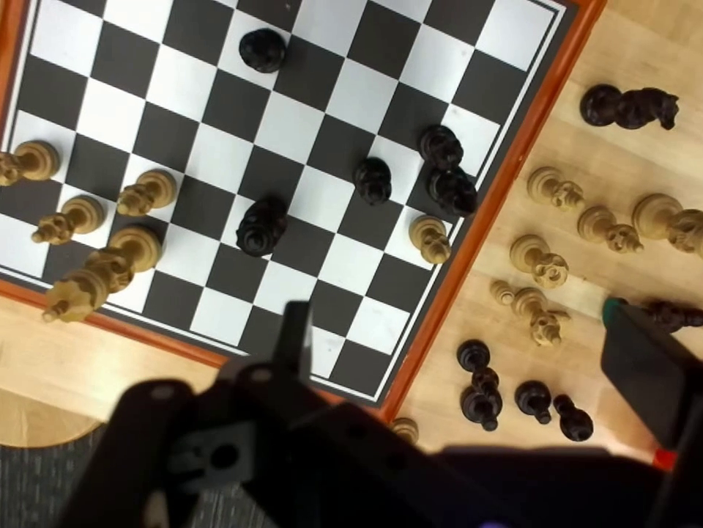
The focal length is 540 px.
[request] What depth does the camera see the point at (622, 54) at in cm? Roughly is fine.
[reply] 38 cm
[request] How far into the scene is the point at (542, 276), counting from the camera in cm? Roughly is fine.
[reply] 38 cm
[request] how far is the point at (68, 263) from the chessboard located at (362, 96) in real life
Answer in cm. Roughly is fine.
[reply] 26 cm
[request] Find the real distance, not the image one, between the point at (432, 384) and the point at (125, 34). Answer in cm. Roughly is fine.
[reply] 36 cm
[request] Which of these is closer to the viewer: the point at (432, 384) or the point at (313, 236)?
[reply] the point at (313, 236)
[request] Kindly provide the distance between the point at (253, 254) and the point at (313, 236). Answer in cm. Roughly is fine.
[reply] 7 cm
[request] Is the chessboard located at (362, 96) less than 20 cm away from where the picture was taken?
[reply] no
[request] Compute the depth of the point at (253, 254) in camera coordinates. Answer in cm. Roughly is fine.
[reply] 35 cm
